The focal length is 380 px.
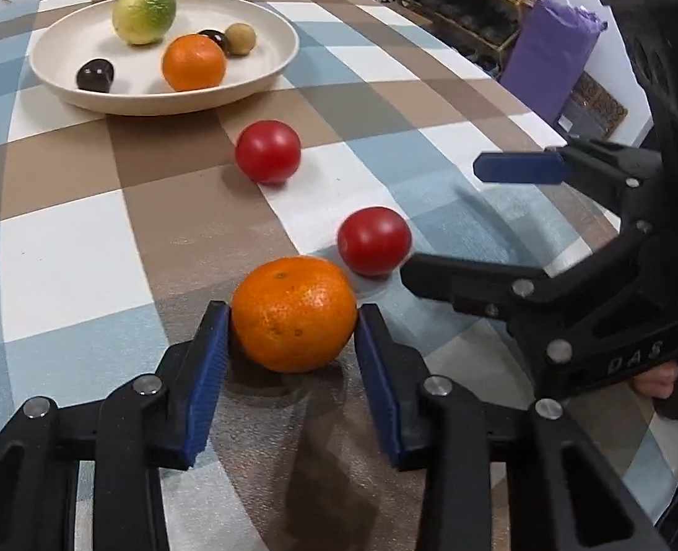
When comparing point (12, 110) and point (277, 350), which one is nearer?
point (277, 350)

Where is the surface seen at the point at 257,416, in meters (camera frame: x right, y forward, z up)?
(-0.027, 0.124, -0.050)

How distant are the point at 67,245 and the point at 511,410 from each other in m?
0.171

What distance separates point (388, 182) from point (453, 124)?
0.358ft

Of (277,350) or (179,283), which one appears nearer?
(277,350)

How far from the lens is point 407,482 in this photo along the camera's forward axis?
0.407 ft

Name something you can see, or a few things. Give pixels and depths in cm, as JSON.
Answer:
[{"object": "orange", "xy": [294, 314], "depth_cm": 11.1}, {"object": "counter", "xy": [56, 228], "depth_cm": 13.5}]

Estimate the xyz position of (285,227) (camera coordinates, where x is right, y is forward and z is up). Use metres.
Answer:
(-0.024, 0.172, 0.022)

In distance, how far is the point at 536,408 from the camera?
75mm

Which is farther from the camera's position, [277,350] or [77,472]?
[277,350]

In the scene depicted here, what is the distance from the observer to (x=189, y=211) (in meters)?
0.162

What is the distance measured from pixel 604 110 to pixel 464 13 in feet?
2.338

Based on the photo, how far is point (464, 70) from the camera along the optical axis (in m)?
0.357

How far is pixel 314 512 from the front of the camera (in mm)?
110

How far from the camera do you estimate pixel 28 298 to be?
0.115 meters

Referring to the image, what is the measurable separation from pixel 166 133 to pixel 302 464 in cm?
17.9

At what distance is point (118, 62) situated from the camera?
20.7cm

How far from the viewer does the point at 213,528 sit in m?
0.098
